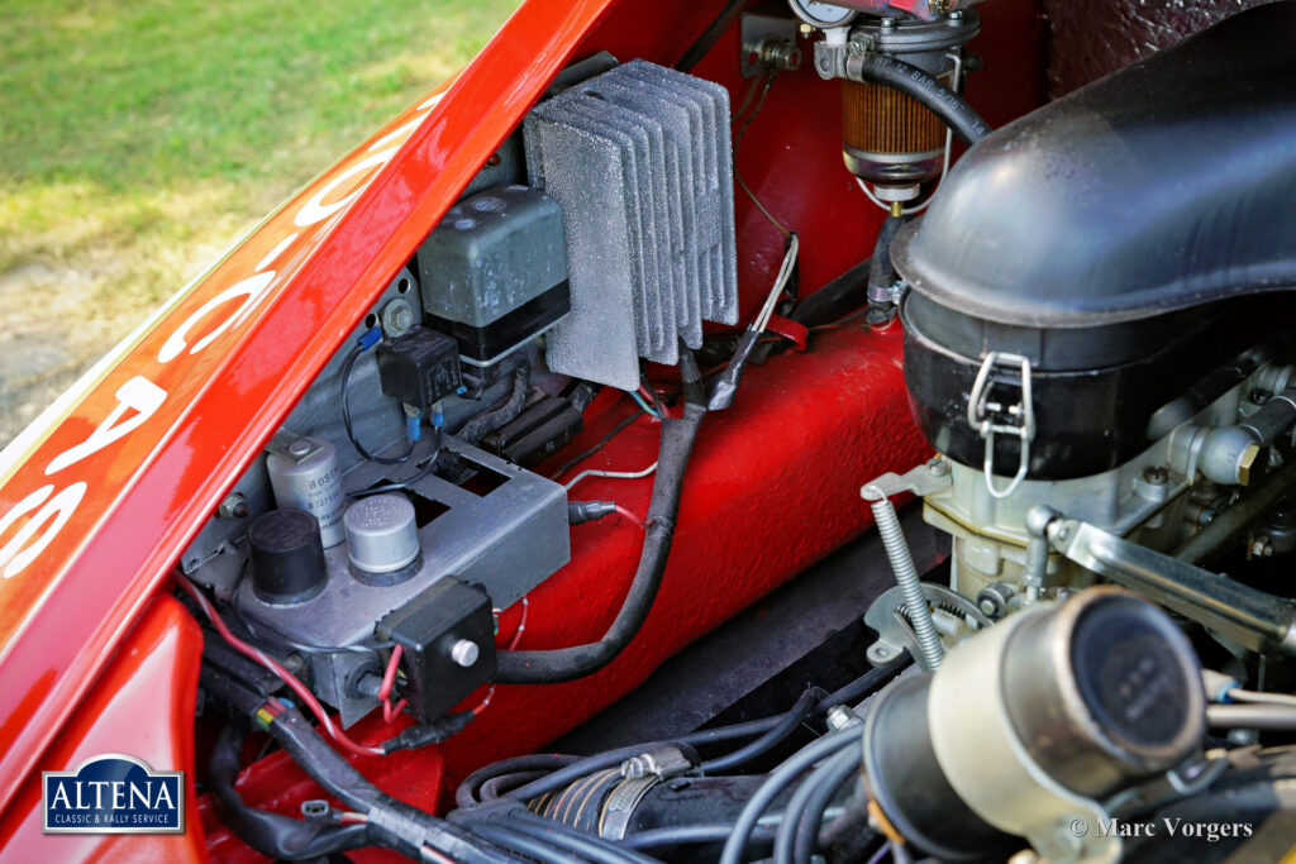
- Distance between the coil spring at [909, 583] and the red wire at [276, 669] please
Roughly is fine. Use a full sentence.
- The vector from the coil spring at [909, 583] to the red wire at [276, 669] has a length of 25 cm.
- How much jaw opening does the black plastic housing at [438, 644] require? Roughly is fine. Use a full sentence.
- The breadth of the black plastic housing at [438, 644] is about 5 cm.
